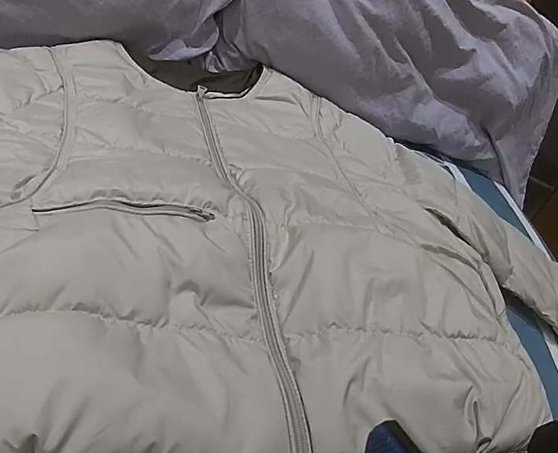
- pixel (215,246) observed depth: 323mm
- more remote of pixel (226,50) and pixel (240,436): pixel (226,50)
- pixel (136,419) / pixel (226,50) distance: 555mm
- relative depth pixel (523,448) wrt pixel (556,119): -1179mm
